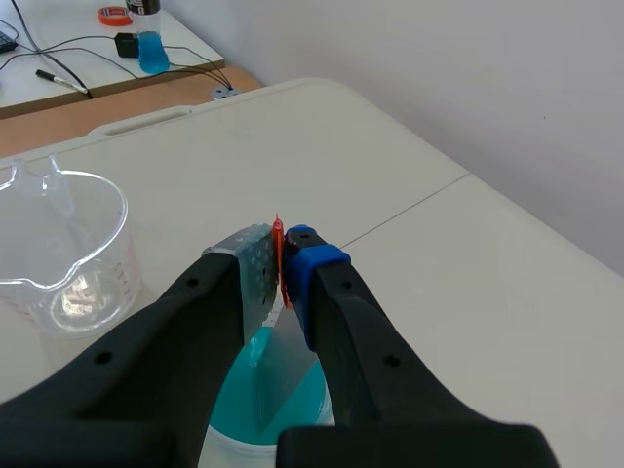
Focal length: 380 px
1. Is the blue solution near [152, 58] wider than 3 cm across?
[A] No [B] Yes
B
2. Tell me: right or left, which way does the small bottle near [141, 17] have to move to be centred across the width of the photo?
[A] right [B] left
A
